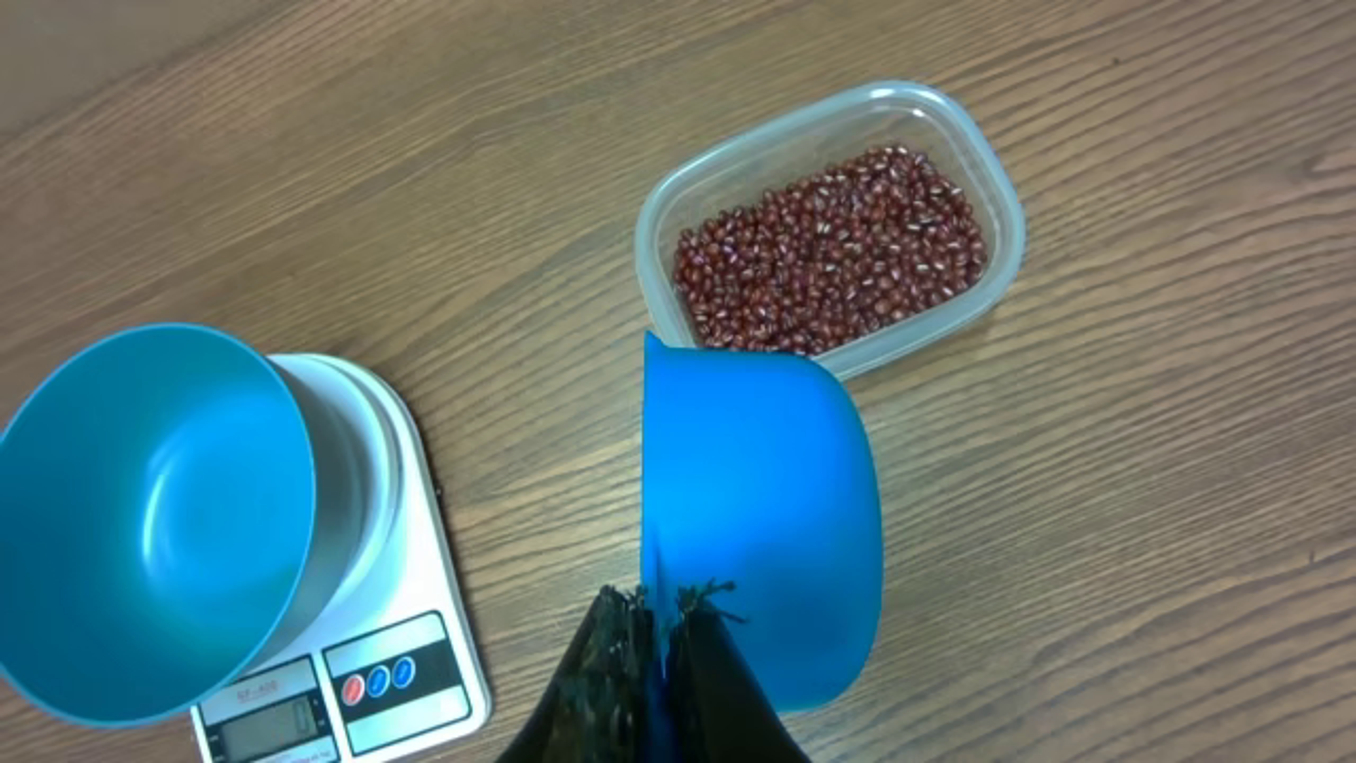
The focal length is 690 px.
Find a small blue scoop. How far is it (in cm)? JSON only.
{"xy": [759, 497], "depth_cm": 9.6}
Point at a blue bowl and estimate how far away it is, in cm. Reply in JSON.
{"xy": [157, 467], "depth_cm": 35.4}
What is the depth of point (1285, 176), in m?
0.34
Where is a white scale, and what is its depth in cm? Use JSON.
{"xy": [369, 691], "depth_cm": 34.4}
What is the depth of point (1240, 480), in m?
0.32
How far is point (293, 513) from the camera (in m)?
0.35
